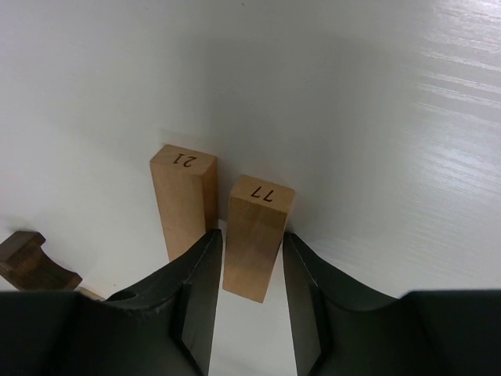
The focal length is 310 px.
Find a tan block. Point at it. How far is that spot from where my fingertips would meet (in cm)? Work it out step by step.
Where the fingertips would meet: at (250, 236), depth ≈ 14.9 cm
Tan block: at (260, 203), depth ≈ 11.8 cm
Ahead = object depth - fingertip depth = 11.8 - 14.9 = -3.1 cm
Right of the fingertips ≈ 0.4 cm
Down from the fingertips ≈ -1.7 cm
Straight-line distance = √(ahead² + right² + down²) = √((-3.1)² + 0.4² + (-1.7)²) = 3.6 cm
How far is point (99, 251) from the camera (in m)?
0.22
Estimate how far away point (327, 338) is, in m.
0.06
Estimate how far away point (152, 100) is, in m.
0.12
